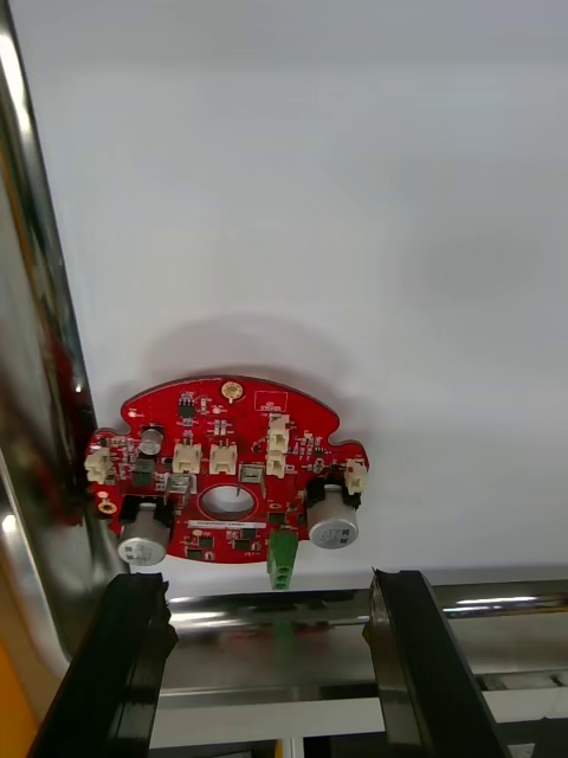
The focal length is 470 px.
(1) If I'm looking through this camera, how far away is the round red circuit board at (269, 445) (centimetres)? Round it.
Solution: approximately 14 centimetres
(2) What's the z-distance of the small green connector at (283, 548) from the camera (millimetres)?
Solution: approximately 166 millimetres
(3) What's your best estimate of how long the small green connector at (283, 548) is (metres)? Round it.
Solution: approximately 0.02 metres
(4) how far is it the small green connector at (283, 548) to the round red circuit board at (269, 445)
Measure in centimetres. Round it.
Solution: approximately 5 centimetres
